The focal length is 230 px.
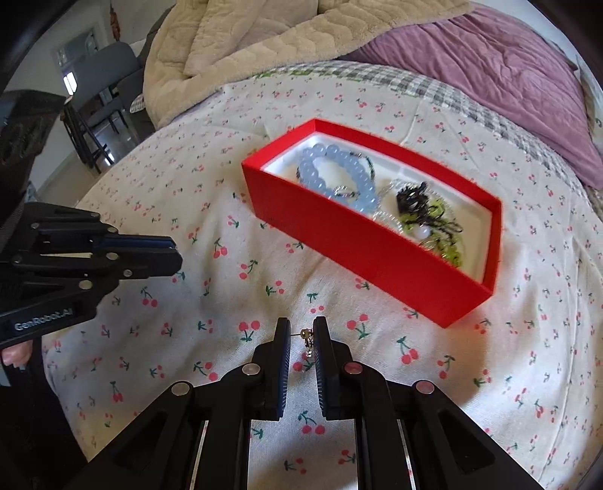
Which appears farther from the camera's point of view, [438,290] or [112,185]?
[112,185]

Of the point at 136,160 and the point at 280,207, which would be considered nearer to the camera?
the point at 280,207

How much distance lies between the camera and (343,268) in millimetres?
163

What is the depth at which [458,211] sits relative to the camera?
0.142m

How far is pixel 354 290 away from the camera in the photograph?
15.3 centimetres

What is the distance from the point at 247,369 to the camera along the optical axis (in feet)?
0.260

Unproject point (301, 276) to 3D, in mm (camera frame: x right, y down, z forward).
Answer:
(0, 8, 162)

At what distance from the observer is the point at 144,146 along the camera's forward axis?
342 mm

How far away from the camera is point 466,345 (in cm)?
12.0

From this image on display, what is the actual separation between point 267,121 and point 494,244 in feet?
0.937

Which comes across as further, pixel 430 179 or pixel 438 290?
pixel 430 179

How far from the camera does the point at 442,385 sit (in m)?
0.110

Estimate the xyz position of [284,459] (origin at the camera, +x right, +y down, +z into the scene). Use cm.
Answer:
(-1.0, 11.5, 10.2)

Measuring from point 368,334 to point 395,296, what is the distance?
0.033 meters

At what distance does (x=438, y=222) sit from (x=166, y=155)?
372mm

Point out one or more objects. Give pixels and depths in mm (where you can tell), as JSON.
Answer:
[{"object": "blue bead bracelet", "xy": [339, 173]}, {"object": "small gold earring", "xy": [307, 339]}, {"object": "dark charm", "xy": [410, 199], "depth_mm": 135}, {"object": "chair", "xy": [103, 68]}, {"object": "purple pillow", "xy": [490, 63]}, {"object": "red box", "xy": [361, 245], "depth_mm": 134}]

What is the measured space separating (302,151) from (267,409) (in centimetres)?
18.5

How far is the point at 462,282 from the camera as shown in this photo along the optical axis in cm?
9.9
